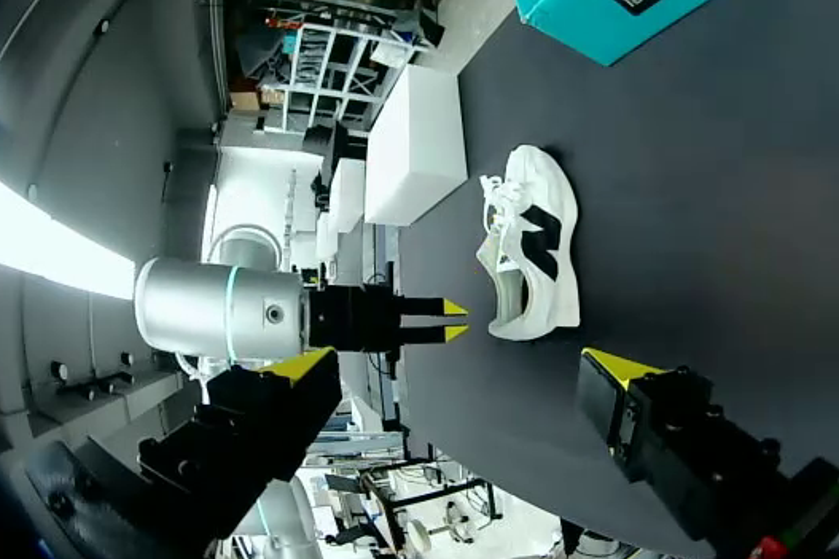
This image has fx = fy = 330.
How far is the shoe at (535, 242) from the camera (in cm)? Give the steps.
True size ≈ 12.2 cm
Endpoints: (482, 243), (570, 242)
Size in pixels = √((570 − 482)² + (243 − 242)²) = 88 px
Depth = focal length × true size / size in pixels = 330 × 12.2 / 88 = 45.7 cm
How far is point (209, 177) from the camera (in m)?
3.953
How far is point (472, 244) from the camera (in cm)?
70.3
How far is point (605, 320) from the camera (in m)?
0.394
